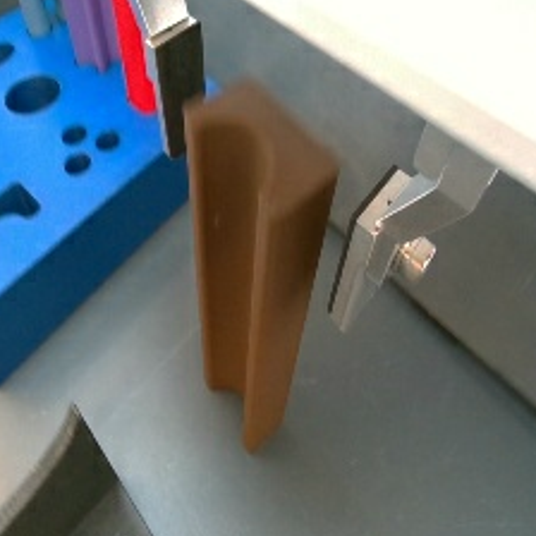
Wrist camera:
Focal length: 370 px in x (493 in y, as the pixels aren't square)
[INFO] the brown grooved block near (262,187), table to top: 15.1cm
